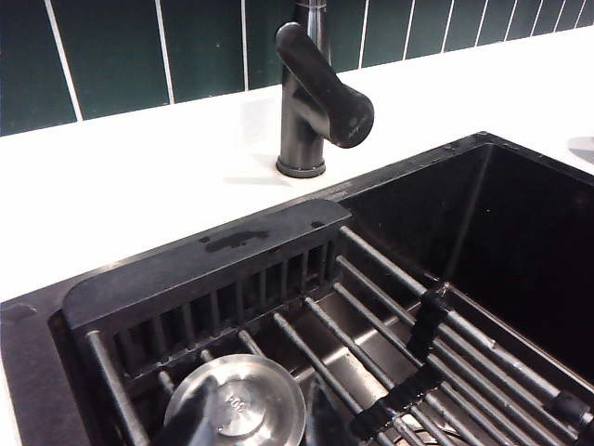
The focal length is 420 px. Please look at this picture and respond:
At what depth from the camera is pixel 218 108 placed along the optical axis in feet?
1.30

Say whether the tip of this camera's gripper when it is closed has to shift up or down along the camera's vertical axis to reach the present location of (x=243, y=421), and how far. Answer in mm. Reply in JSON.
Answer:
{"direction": "down", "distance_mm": 81}

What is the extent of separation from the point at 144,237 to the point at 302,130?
0.517ft

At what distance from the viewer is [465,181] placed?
18.84 inches

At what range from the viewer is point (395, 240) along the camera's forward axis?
1.478 feet

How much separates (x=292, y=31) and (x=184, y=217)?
164 millimetres

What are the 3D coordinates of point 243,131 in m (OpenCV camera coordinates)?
(-0.062, -0.093, 0.424)

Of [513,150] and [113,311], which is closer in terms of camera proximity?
[113,311]

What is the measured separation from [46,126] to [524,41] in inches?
27.38

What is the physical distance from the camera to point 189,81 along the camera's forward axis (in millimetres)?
381

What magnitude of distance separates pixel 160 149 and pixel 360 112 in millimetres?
185

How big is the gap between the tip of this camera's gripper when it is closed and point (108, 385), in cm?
16.2

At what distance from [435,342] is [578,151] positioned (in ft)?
1.06

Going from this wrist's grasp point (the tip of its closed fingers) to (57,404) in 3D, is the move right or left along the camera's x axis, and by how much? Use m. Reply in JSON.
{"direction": "left", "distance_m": 0.109}

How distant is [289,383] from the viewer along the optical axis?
11.06 inches

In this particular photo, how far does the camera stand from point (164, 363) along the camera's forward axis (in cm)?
29.7

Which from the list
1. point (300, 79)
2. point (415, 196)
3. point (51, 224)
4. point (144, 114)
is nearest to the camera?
point (300, 79)

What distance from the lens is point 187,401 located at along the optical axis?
26.5 cm

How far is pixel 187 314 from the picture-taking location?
0.943ft

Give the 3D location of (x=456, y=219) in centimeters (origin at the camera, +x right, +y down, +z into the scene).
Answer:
(18.3, -0.5, 51.0)

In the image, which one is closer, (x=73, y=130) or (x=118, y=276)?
(x=118, y=276)

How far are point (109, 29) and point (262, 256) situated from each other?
210 millimetres

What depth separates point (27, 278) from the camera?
27.5cm

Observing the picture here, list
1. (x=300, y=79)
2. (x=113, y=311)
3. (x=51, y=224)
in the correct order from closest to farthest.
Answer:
(x=113, y=311), (x=300, y=79), (x=51, y=224)

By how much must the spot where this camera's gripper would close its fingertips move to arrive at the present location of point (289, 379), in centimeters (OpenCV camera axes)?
(-0.1, 6.6, 18.9)

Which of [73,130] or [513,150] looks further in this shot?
[513,150]

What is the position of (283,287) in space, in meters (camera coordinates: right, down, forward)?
(-0.017, 0.050, 0.334)
